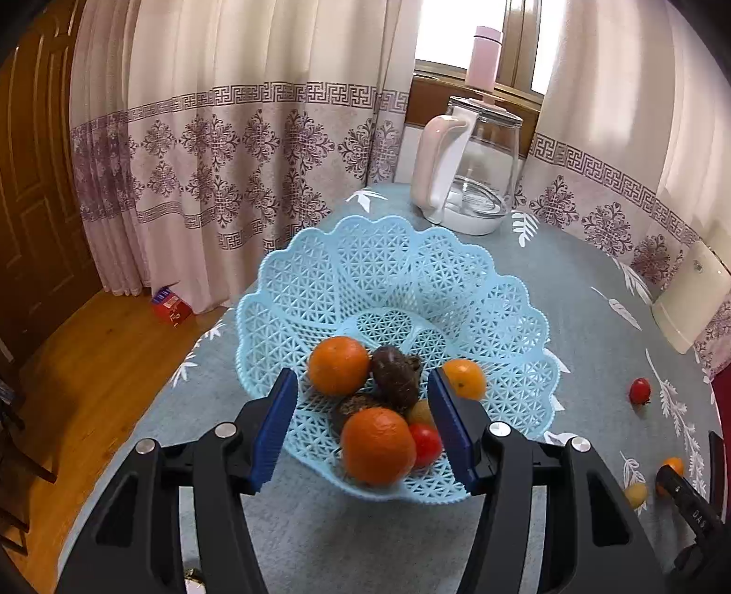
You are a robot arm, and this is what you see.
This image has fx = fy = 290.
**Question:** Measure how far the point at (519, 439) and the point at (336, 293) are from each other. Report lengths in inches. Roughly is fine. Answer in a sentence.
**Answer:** The distance of the point at (519, 439) from the point at (336, 293) is about 7 inches.

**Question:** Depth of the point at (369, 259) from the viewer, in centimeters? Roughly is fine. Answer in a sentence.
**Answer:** The distance from the camera to the point at (369, 259) is 25 centimeters.

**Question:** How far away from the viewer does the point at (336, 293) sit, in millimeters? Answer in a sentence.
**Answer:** The point at (336, 293) appears at a camera distance of 234 millimeters.

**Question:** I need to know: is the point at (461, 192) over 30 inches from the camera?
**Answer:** no

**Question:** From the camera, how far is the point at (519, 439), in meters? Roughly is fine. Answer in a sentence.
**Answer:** The distance from the camera to the point at (519, 439) is 0.07 meters.

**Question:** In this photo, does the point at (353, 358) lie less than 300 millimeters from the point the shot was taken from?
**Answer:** yes

